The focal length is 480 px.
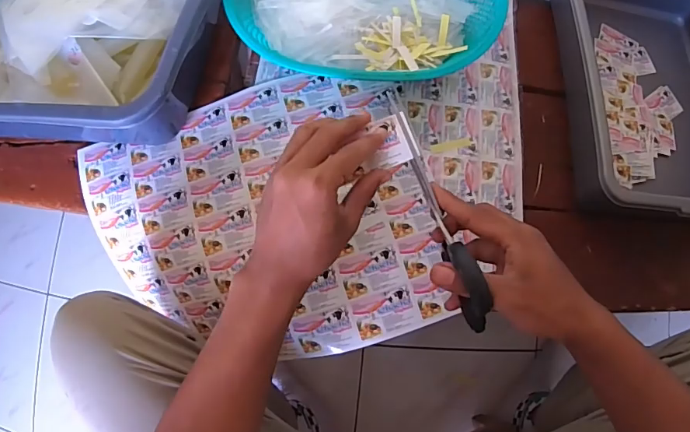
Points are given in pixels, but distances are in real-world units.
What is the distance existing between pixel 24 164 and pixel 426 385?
0.71 m

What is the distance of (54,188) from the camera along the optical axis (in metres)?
0.53

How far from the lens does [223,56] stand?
583mm

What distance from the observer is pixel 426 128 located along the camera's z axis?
1.788 ft

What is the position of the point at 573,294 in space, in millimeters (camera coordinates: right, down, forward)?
(174, 62, 331)

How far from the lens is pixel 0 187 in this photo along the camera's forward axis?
0.54 metres

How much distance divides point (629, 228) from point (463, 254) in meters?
0.31

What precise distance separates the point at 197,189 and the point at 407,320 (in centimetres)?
27.2

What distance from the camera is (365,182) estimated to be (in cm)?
40.4

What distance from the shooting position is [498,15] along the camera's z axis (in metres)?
0.47

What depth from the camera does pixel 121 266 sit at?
0.54 metres

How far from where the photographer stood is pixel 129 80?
476 millimetres

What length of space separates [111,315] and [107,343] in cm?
2.8

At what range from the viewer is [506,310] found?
335 mm

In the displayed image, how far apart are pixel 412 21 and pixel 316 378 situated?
551 mm

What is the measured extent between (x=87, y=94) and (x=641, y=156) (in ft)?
2.22

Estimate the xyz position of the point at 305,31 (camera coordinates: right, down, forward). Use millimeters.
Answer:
(-43, -202, 495)

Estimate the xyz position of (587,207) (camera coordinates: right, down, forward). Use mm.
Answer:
(290, -7, 520)
